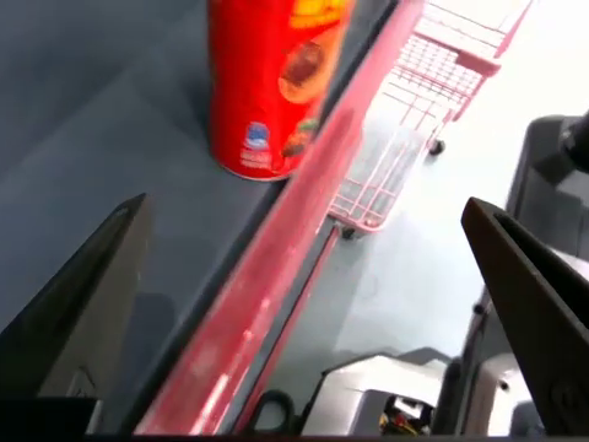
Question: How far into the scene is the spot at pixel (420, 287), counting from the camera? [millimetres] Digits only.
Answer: 1285

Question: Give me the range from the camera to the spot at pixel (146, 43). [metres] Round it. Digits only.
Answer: 0.30

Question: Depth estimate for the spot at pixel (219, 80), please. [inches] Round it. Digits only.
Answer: 8

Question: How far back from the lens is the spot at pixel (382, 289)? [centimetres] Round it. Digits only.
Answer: 126

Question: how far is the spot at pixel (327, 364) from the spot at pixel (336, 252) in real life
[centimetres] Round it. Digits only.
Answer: 34

